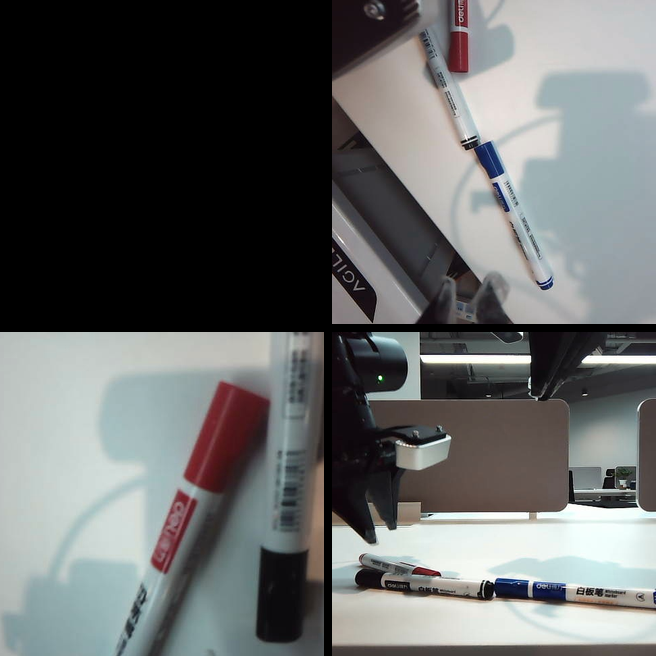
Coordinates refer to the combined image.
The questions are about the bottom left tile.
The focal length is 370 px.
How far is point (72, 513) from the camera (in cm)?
14.9
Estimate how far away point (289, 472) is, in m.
0.107
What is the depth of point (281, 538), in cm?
11.3
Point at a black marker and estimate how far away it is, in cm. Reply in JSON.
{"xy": [285, 495], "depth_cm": 10.9}
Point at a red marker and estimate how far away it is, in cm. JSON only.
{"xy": [182, 537], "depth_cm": 12.1}
